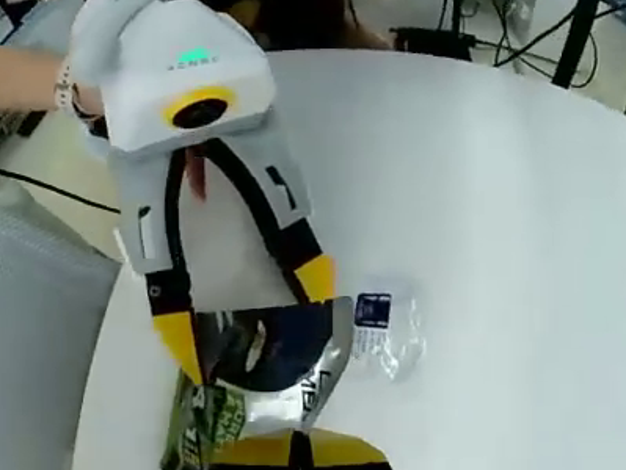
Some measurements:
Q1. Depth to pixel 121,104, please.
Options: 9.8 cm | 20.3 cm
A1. 9.8 cm

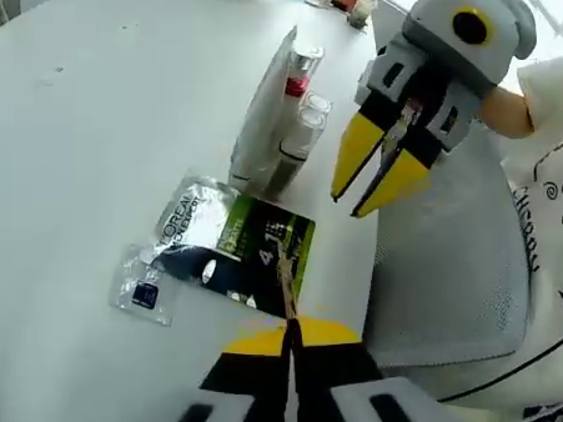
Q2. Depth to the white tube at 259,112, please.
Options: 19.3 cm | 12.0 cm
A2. 19.3 cm

